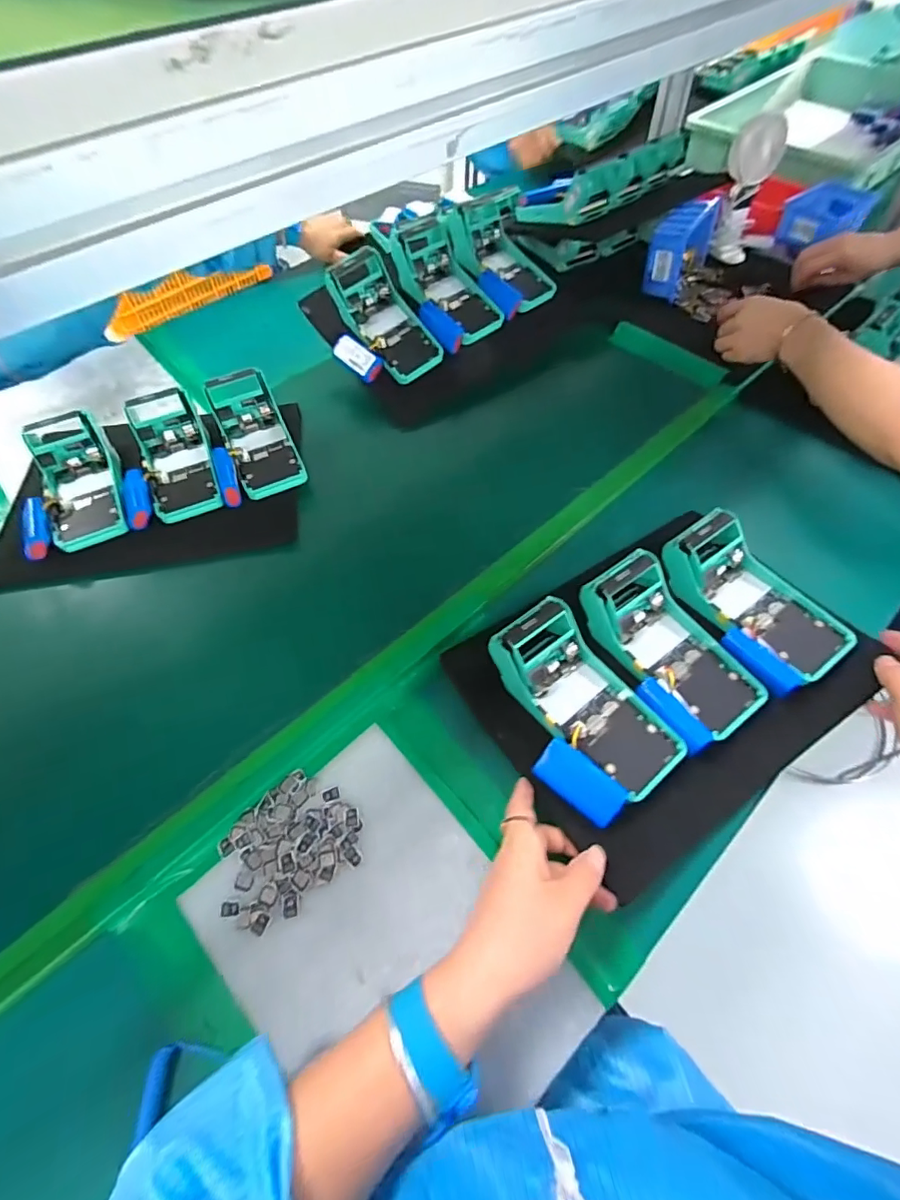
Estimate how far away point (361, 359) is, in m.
0.654
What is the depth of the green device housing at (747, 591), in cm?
46.0
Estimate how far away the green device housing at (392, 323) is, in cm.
66.6
